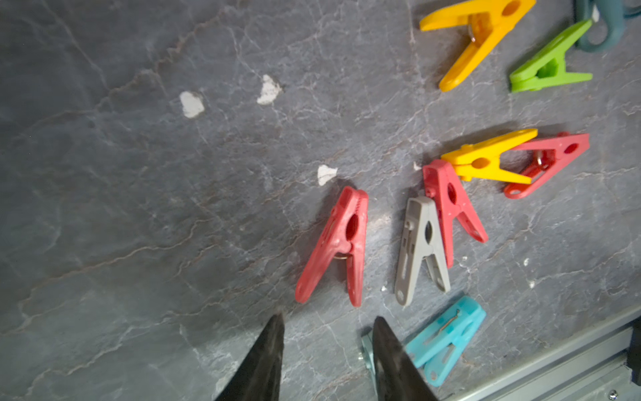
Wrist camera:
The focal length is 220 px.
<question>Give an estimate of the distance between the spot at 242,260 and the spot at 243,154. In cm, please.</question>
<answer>Approximately 4.4 cm</answer>
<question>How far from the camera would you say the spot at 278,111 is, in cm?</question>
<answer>Approximately 9.3 cm</answer>
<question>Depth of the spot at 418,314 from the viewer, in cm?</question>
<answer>Approximately 13.8 cm</answer>
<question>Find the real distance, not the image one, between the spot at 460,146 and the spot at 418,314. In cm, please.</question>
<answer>Approximately 9.6 cm</answer>
